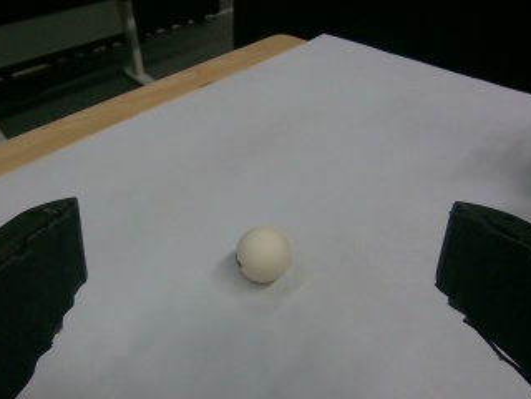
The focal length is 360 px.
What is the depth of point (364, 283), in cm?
26.7
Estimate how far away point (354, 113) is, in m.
0.441
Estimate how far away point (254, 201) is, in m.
0.331
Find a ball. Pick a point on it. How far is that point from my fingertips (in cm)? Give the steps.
Where the fingertips would meet: pixel (258, 223), depth ≈ 11.4 cm
Ball: pixel (263, 255), depth ≈ 24.7 cm
Ahead = object depth - fingertip depth = 24.7 - 11.4 = 13.3 cm
Right of the fingertips ≈ 1.5 cm
Down from the fingertips ≈ 3.0 cm
Straight-line distance = √(ahead² + right² + down²) = √(13.3² + 1.5² + 3.0²) = 13.7 cm
